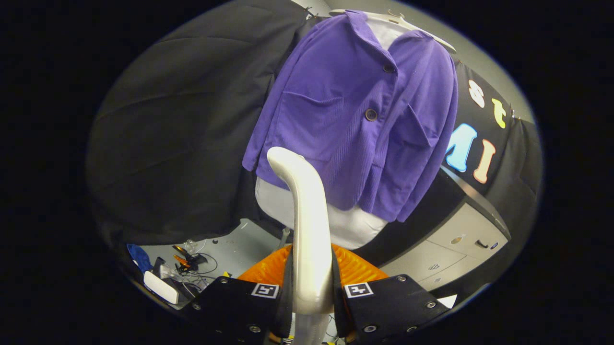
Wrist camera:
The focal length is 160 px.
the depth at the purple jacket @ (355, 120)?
Roughly 22.6 cm.
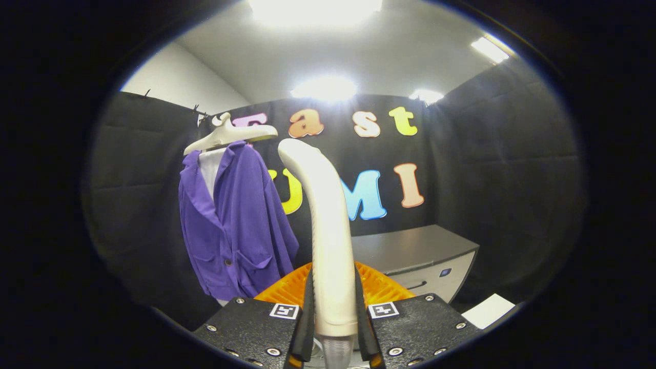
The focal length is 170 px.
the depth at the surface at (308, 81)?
Roughly 259.9 cm.
